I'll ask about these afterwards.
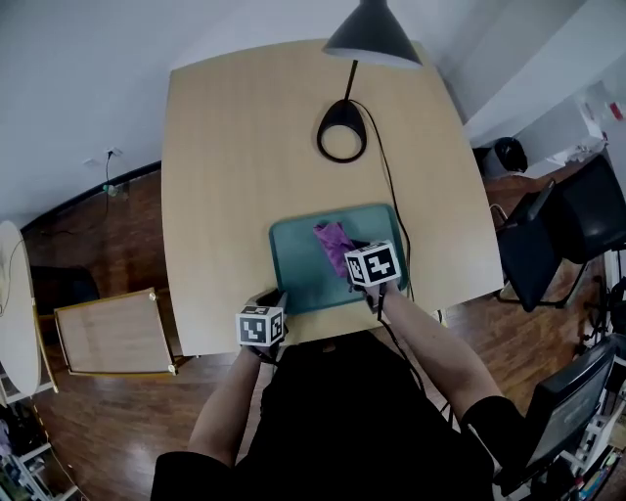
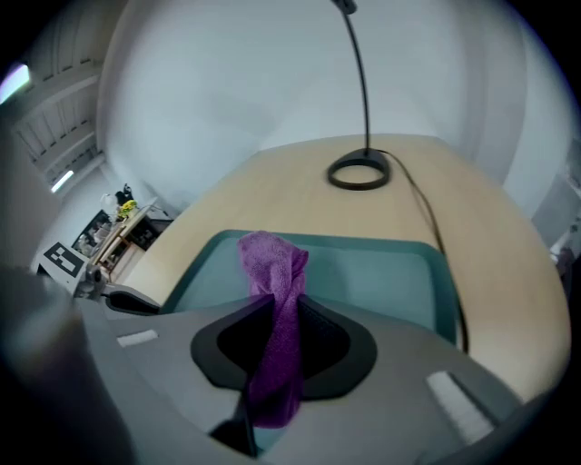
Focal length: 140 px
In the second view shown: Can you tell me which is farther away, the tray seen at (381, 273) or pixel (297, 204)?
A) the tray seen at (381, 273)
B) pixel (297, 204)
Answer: B
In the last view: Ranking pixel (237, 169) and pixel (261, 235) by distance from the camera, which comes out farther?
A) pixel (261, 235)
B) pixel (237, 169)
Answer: B
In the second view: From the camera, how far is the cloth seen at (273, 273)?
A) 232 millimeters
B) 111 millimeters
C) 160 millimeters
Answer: B
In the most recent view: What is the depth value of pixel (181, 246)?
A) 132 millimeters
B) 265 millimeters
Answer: B
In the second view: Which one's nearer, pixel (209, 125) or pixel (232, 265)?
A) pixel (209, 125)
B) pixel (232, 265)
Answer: B
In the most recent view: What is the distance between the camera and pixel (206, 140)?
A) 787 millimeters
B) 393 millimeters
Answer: A
